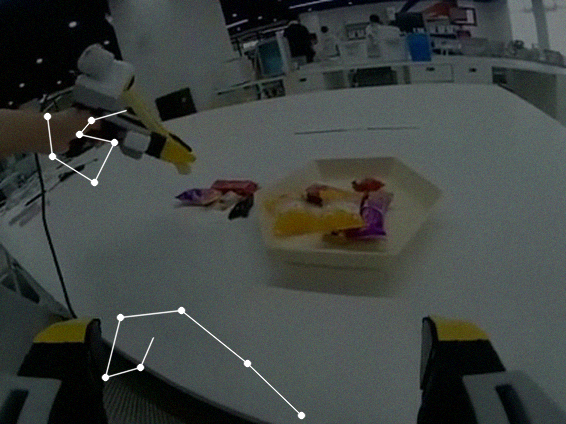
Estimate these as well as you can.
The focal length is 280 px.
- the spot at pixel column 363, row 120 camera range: 2.1 feet
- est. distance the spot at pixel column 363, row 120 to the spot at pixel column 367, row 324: 1.8 feet
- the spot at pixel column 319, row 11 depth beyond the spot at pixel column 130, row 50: 7.9 feet
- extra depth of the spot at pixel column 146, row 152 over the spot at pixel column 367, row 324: 0.4 feet
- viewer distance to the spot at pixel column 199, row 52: 8.8 feet
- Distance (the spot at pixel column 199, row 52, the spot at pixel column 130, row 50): 3.0 feet
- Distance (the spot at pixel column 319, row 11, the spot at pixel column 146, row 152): 21.3 feet
